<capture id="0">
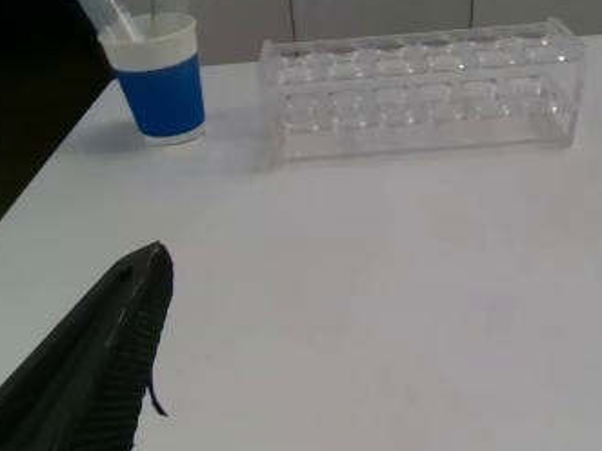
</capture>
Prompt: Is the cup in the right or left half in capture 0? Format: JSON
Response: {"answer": "left"}

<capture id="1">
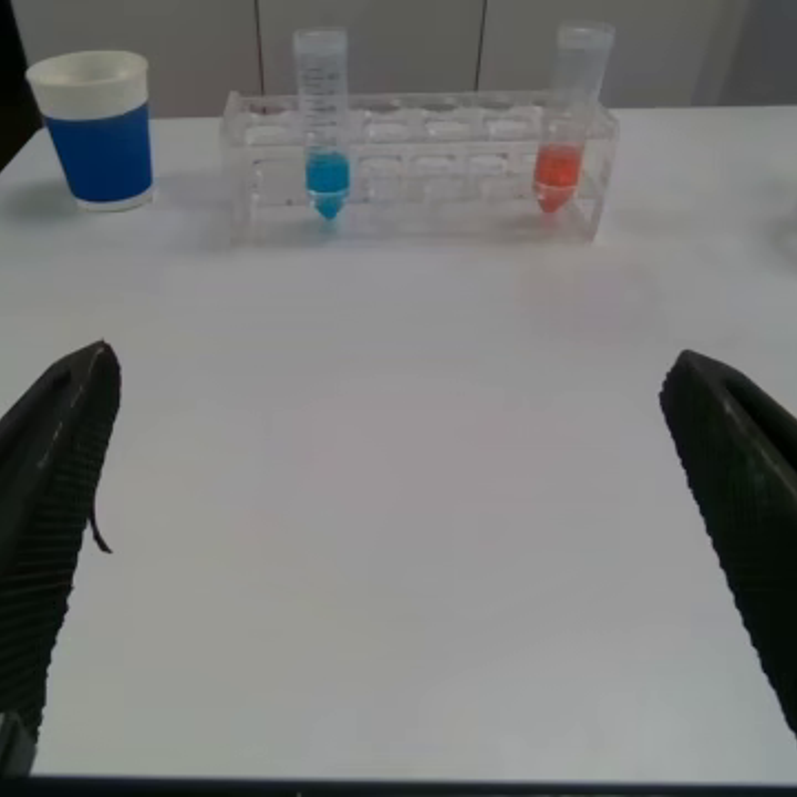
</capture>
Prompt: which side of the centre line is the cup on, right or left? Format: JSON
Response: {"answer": "left"}

